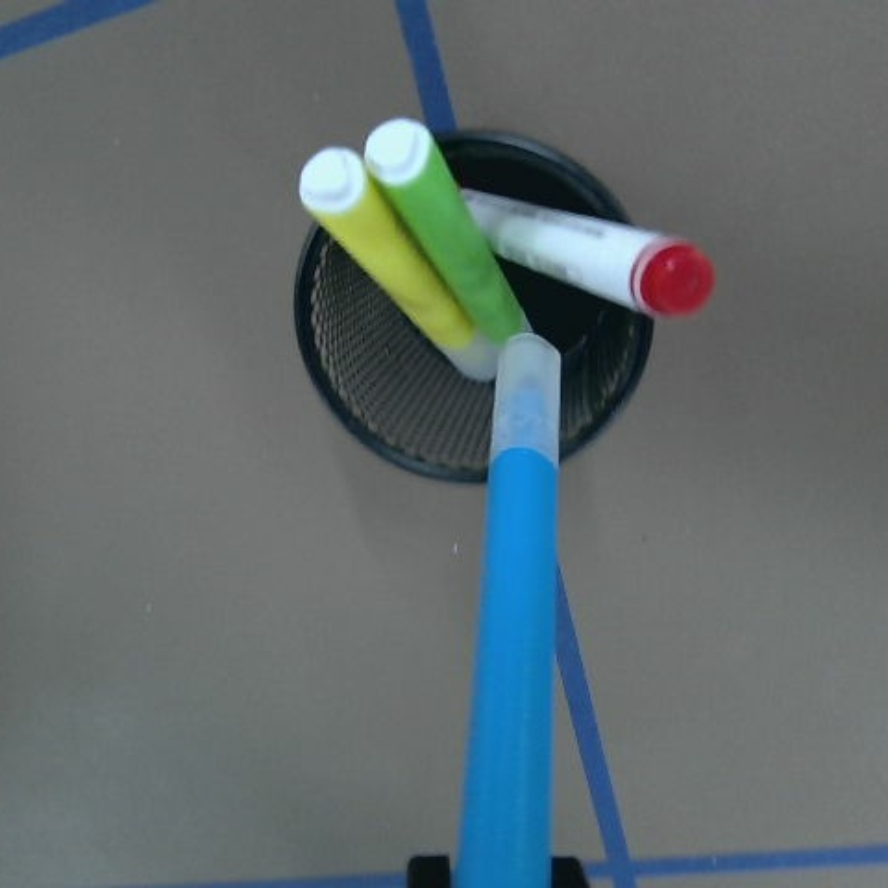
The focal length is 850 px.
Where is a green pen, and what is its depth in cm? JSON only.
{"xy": [402, 156], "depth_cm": 18.0}
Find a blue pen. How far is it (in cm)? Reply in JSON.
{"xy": [507, 768], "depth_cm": 14.8}
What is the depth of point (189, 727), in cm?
40.0
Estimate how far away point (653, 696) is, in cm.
34.5
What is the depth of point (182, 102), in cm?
30.1
